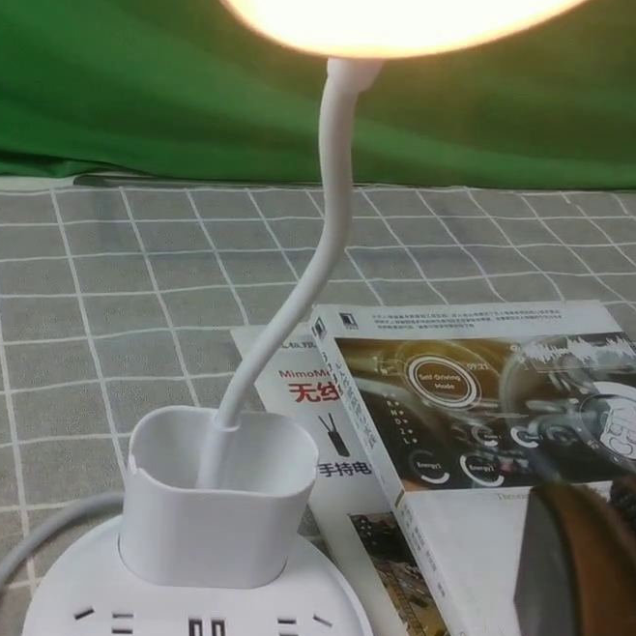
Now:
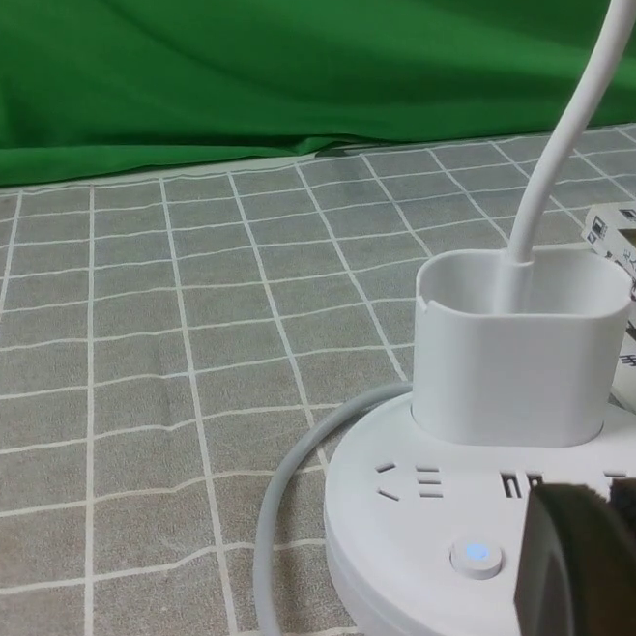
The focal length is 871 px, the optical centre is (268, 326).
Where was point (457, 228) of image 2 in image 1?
[201, 294]
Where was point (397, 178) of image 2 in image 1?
[152, 223]
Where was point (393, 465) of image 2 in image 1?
[92, 610]
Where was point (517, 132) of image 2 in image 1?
[272, 181]
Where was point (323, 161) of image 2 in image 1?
[80, 191]
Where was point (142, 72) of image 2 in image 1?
out of view
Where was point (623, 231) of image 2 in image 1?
[338, 340]
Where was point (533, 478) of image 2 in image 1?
[216, 624]
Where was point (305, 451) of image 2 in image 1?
[14, 565]
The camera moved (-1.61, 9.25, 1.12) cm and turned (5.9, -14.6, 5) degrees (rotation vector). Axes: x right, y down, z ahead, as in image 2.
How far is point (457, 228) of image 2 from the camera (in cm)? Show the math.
Match in image 1: (201, 294)
Lens distortion: small
With the camera's turn undone = (201, 294) rotated by (-5.9, 14.6, -5) degrees = (426, 381)
Disparity in y = 381 - 228 = 153 px
Pixels from centre = 381 - 326 = 55 px
Depth = (focal length * move down - pixels from centre * move ahead) / disparity = (871 * 9.25 - 55 * 1.12) / 153 = (8056.75 - 61.6) / 153 = 7995.15 / 153 = 52.3 cm
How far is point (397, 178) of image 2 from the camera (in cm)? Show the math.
Match in image 1: (152, 223)
Lens distortion: small
With the camera's turn undone = (152, 223) rotated by (-5.9, 14.6, -5) degrees = (371, 314)
Disparity in y = 314 - 178 = 136 px
Pixels from centre = 314 - 326 = -12 px
Depth = (focal length * move down - pixels from centre * move ahead) / disparity = (871 * 9.25 - (-12) * 1.12) / 136 = (8056.75 - (-13.44)) / 136 = 8070.19 / 136 = 59.3 cm
